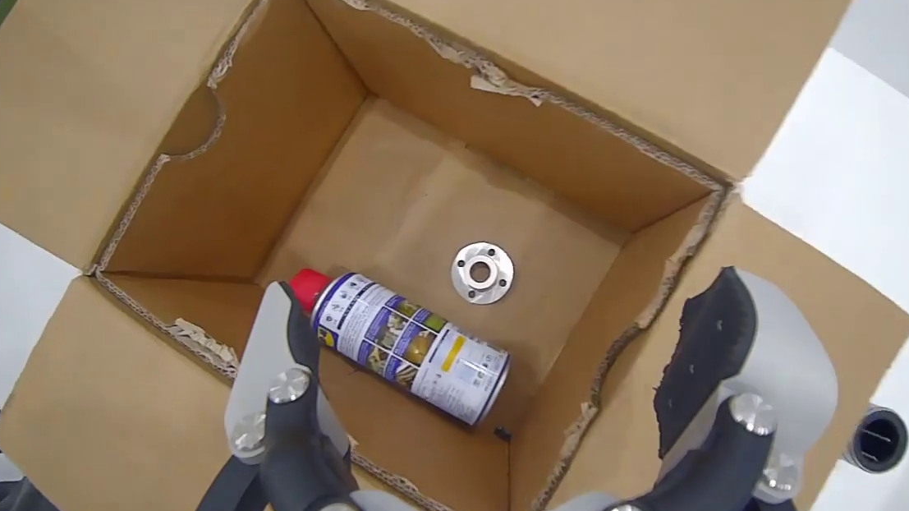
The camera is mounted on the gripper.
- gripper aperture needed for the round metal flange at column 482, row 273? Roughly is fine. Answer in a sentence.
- The round metal flange at column 482, row 273 has a width of 58 mm.
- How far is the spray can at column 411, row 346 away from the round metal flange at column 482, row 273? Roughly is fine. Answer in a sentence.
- As the crow flies, the spray can at column 411, row 346 to the round metal flange at column 482, row 273 is 97 mm.
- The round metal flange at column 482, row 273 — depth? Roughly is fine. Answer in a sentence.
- As far as I can tell, the round metal flange at column 482, row 273 is 359 mm from the camera.
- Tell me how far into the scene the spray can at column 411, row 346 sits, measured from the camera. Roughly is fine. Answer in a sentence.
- The distance between the lens and the spray can at column 411, row 346 is 295 mm.
